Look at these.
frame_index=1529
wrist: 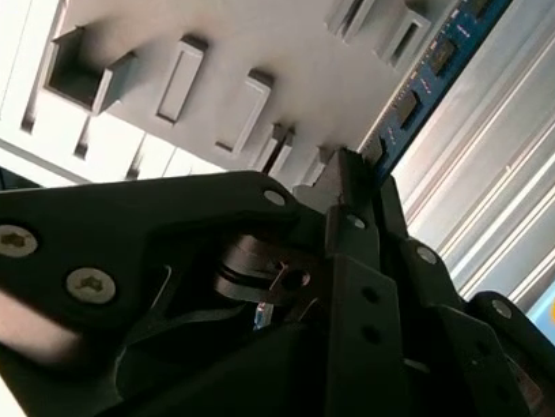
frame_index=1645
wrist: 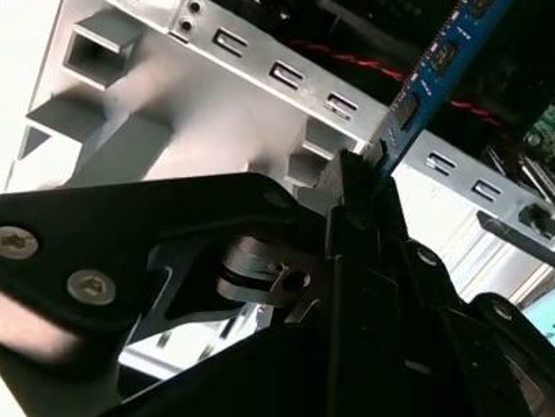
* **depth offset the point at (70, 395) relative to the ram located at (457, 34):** -0.064m.
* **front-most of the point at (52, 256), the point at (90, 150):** The point at (52, 256).
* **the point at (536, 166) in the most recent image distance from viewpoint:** 0.338m.
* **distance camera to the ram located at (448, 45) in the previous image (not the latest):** 0.142m.
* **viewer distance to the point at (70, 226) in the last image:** 0.087m.
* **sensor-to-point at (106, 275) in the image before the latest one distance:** 0.080m.
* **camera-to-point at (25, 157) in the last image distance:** 0.402m.
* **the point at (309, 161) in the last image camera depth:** 0.367m.
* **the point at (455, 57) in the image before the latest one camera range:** 0.137m.
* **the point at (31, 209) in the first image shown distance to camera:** 0.086m.
